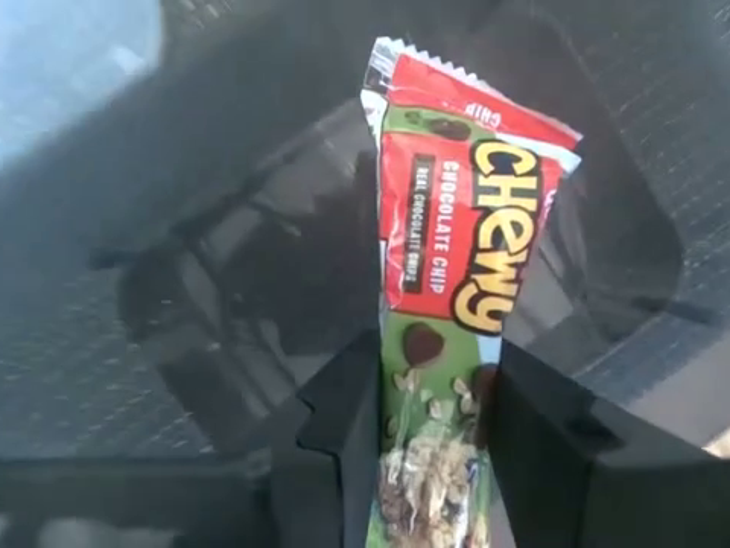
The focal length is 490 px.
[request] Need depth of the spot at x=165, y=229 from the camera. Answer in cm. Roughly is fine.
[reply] approx. 16 cm
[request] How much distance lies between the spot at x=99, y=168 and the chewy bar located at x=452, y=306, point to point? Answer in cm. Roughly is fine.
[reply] approx. 13 cm
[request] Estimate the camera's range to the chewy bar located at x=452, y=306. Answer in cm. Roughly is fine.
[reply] approx. 8 cm
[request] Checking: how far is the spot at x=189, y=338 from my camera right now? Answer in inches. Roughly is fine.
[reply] approx. 6 in
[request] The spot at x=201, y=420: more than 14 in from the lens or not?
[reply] no
